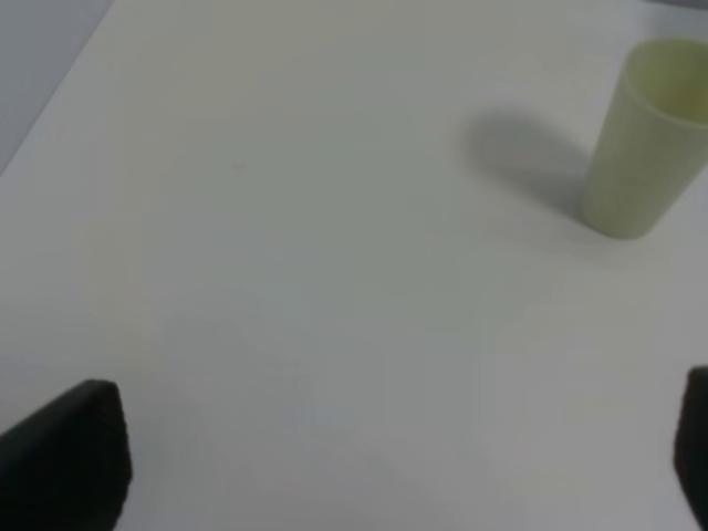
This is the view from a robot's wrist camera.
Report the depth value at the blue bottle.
There isn't a blue bottle in this view.
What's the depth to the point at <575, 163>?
Roughly 19.9 inches from the viewpoint.
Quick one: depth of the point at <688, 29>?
24.9 inches from the camera.
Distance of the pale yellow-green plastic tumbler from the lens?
Roughly 15.1 inches.
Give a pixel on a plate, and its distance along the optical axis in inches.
This photo doesn't show any plate.
